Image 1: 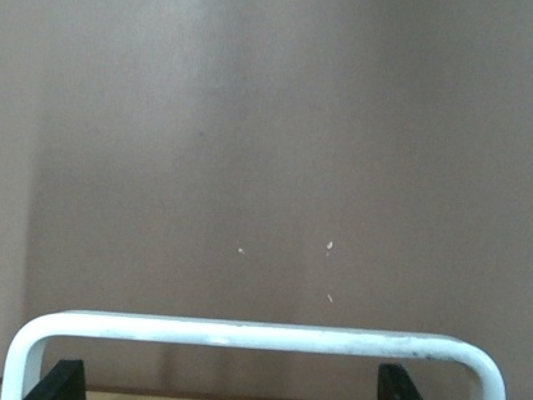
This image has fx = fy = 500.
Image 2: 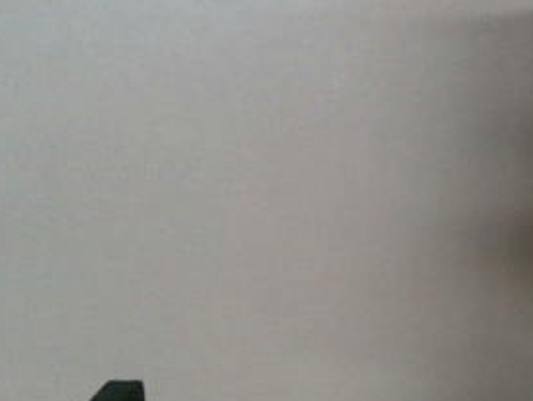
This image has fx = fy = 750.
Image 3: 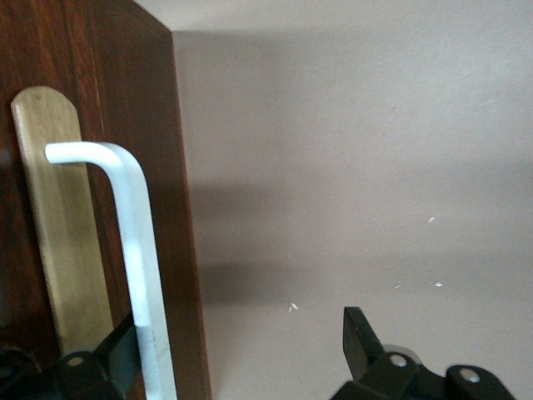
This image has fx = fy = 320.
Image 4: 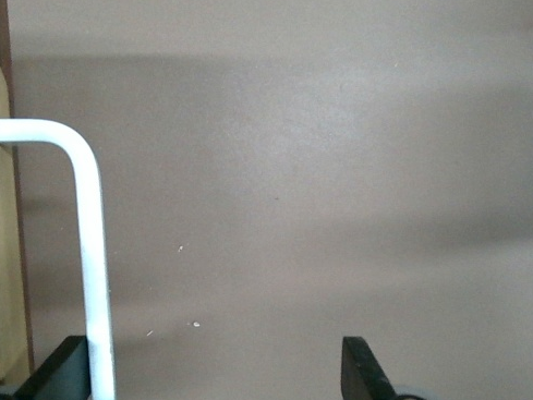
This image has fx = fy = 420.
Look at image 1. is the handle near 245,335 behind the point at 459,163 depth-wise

No.

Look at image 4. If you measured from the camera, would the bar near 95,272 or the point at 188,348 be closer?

The bar near 95,272.

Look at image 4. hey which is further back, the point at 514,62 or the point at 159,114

The point at 514,62.

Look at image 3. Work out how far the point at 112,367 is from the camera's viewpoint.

Approximately 11.2 centimetres.

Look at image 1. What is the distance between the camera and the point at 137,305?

Approximately 31.0 centimetres.

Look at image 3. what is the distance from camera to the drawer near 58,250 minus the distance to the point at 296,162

Approximately -13.2 centimetres.

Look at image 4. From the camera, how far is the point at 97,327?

Approximately 13.1 centimetres.

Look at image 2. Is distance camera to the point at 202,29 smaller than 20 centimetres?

No.

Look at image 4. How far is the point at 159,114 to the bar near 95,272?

Approximately 18.0 centimetres.

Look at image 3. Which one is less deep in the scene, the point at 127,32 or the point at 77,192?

The point at 77,192.

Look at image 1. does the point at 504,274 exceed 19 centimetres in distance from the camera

Yes.

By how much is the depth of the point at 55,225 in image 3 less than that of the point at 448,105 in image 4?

21.2 centimetres.

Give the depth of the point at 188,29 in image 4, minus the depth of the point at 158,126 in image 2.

-32.4 centimetres.

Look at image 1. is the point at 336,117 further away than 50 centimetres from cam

No.

